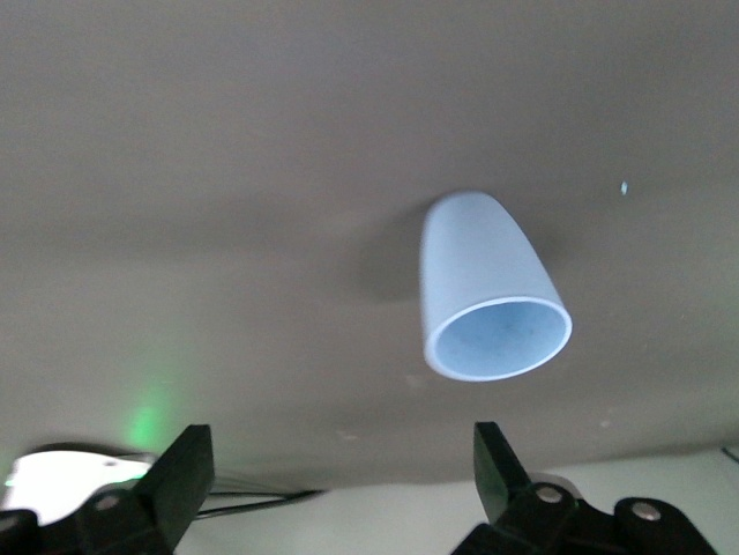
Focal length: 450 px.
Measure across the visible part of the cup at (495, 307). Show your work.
Physical span ≈ 11.6 cm
Edges: (487, 194), (501, 379)
Span in pixels = √((501 - 487)² + (379 - 194)²) = 186 px
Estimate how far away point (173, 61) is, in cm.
23.0
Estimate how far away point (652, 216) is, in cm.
31.8
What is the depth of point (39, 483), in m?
0.525
